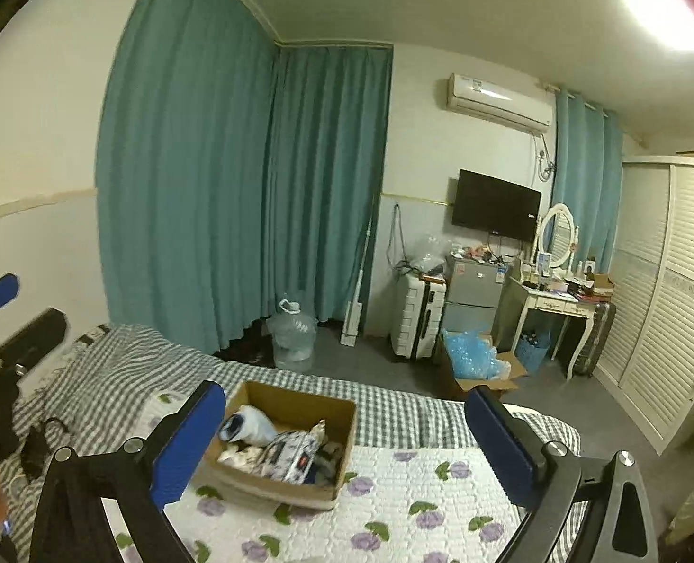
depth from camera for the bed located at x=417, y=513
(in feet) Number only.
1.2
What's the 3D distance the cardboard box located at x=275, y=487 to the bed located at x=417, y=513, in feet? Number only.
0.8
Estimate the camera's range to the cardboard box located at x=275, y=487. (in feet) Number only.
1.1
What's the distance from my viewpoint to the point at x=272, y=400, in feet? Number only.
1.7
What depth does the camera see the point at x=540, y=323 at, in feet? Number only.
6.8
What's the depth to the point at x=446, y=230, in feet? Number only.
7.0
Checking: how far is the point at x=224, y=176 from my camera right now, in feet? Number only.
5.2
